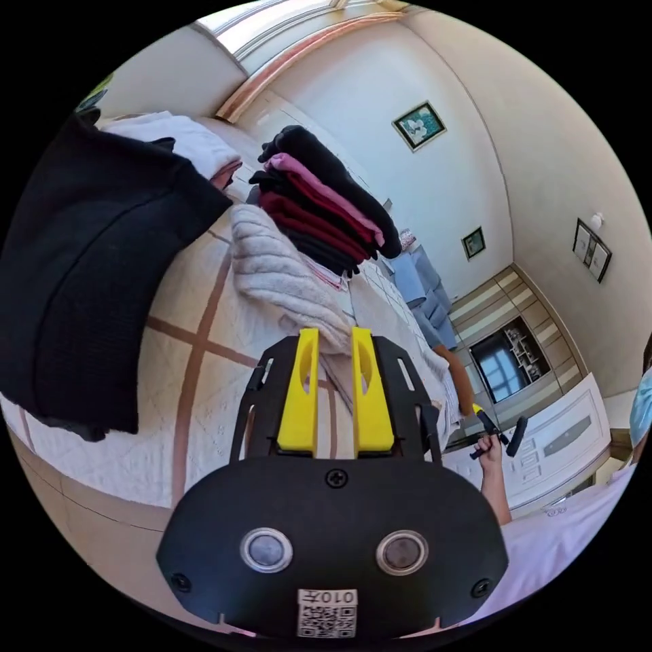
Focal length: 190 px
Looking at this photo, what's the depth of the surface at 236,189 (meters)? 0.435
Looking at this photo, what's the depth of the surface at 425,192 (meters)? 2.084
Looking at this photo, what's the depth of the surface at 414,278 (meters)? 2.424
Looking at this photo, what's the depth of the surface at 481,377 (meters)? 3.230
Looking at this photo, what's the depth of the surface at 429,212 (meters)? 2.333
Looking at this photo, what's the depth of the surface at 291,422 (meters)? 0.069
